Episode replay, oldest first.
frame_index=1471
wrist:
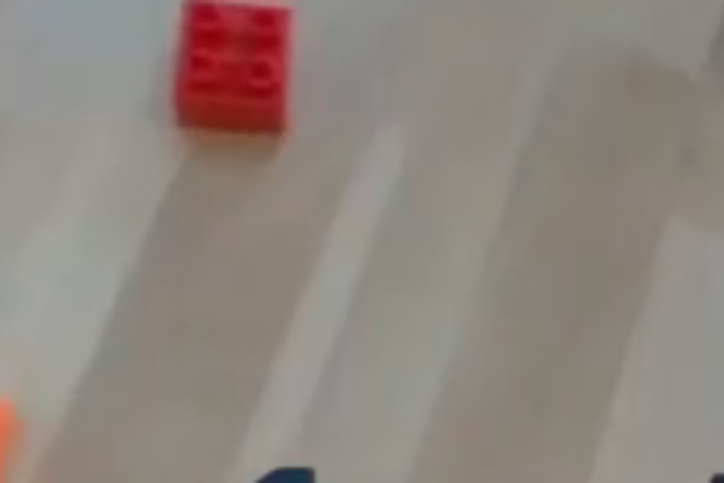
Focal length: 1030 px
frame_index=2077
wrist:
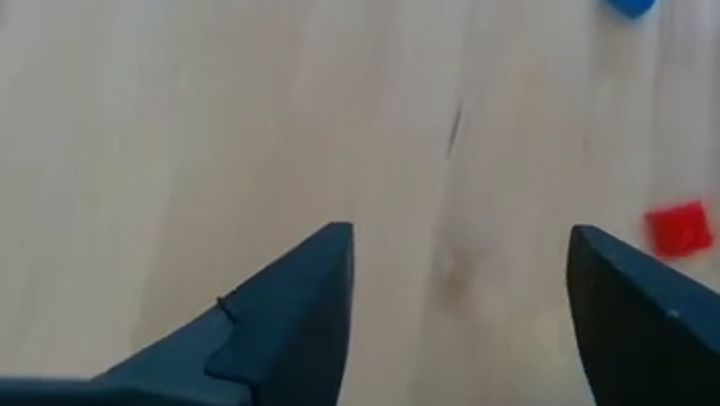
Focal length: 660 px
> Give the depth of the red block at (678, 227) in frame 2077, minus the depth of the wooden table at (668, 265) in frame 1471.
8.3 cm
